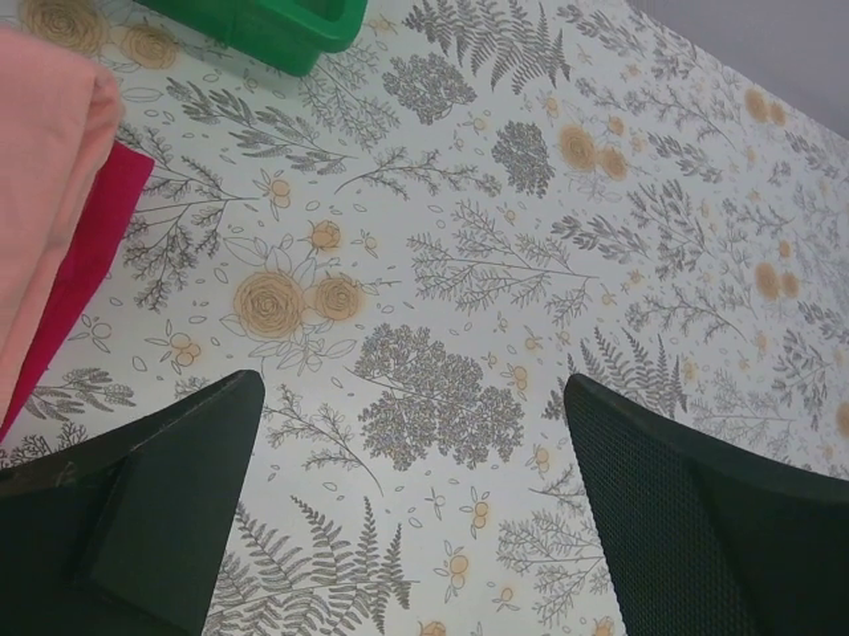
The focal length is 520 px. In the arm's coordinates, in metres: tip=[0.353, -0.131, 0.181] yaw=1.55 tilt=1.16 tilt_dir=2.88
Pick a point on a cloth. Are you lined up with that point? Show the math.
Cloth: pixel (104, 219)
Where the gripper would land if lowered straight down: (275, 410)
Gap right in the picture: about -0.094 m
Gap up in the picture: about 0.091 m
Picture right, in the arm's axes = (cos(yaw), sin(yaw)) = (cos(1.55), sin(1.55)) = (0.021, 1.000)
Picture up, in the arm's axes = (-sin(yaw), cos(yaw)) = (-1.000, 0.021)
Move = gap right * picture right + gap up * picture up = -0.094 * (0.021, 1.000) + 0.091 * (-1.000, 0.021) = (-0.093, -0.092) m
Target = tip + move = (0.353, -0.131) + (-0.093, -0.092) = (0.260, -0.223) m
Length of the move = sqrt((-0.093)^2 + (-0.092)^2) = 0.131 m
Lined up (within 0.02 m)? 0.131 >= 0.02, so no
